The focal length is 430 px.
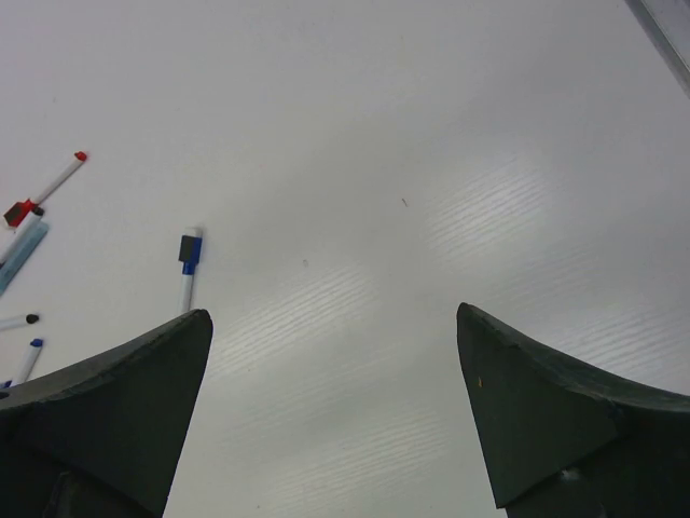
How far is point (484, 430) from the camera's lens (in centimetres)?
11.9

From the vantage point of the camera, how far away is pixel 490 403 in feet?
0.375

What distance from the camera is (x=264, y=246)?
0.350 m

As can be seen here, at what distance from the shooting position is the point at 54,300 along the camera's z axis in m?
0.404

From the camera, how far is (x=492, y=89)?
0.309m

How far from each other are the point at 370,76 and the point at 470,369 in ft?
0.884

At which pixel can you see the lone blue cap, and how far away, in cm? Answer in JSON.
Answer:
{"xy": [192, 250], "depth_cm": 35.9}

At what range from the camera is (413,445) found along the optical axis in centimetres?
31.3

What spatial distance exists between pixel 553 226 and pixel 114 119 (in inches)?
15.32

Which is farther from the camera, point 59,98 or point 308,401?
point 59,98

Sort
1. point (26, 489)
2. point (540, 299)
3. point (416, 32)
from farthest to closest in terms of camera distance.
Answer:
point (416, 32) > point (540, 299) > point (26, 489)

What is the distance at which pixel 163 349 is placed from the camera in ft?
0.362

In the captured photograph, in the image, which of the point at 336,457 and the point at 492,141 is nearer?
the point at 492,141

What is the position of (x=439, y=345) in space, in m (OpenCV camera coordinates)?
(0.067, 0.061, 0.311)

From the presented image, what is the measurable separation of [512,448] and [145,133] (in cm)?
39.6

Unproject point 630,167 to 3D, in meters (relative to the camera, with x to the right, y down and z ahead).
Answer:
(0.191, -0.063, 0.283)

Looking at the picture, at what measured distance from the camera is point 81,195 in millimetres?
400

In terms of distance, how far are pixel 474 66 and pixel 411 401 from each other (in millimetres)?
252
